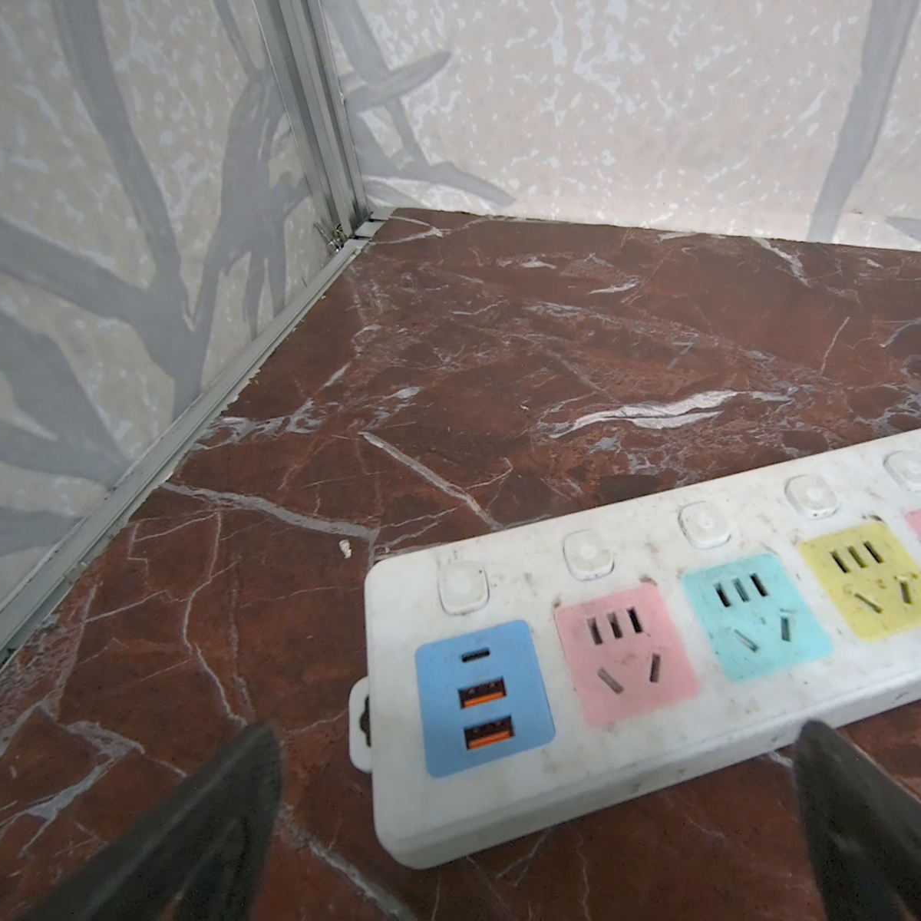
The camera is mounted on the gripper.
**Question:** To back away from the white power strip, should the gripper move toward the right or left side of the image?
**Answer:** left

**Question:** After spinning the image a full circle, would the white power strip lie right or left of centre?
**Answer:** right

